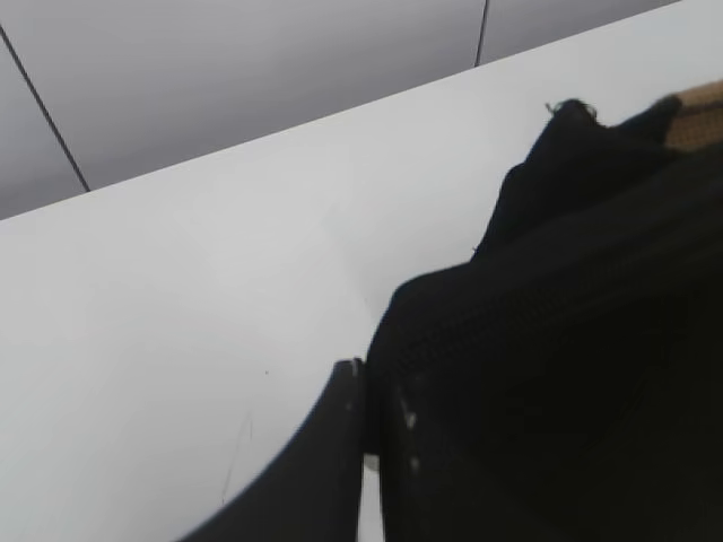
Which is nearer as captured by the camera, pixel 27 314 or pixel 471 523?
pixel 471 523

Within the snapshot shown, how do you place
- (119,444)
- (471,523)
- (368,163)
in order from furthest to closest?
1. (368,163)
2. (119,444)
3. (471,523)

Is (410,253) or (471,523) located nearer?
(471,523)

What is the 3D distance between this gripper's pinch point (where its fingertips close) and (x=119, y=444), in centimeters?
23.8

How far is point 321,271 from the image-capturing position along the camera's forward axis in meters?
0.366

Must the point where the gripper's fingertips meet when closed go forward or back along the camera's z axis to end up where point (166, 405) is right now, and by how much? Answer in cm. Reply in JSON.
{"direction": "forward", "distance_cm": 19.3}

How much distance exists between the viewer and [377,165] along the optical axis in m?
0.423

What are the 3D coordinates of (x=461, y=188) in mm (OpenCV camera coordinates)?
(71, -49, 407)

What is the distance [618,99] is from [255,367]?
1.203 ft

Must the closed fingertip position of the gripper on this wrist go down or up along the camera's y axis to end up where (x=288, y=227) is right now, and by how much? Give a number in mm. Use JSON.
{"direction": "up", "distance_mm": 52}

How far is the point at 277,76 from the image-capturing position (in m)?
0.497

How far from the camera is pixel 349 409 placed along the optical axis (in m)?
0.094

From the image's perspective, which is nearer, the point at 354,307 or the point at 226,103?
the point at 354,307

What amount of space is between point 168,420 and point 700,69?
0.509 meters

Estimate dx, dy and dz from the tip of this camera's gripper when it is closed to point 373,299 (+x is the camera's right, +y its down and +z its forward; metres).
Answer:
(0.003, -0.004, 0.229)

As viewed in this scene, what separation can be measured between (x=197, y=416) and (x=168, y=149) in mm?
287

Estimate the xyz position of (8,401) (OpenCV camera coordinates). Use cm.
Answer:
(-20.3, 8.3, 31.9)

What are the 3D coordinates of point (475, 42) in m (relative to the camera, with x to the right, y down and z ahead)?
(0.112, -0.218, 0.570)

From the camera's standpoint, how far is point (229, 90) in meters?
0.489

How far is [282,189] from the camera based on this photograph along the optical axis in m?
0.416

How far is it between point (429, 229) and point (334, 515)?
321 millimetres

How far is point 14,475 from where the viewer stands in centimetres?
29.4

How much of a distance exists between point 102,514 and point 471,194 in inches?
11.77

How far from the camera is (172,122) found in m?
0.490

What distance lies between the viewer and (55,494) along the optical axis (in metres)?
0.289

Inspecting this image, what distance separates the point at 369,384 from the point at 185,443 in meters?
0.233

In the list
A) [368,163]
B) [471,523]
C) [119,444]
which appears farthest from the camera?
[368,163]
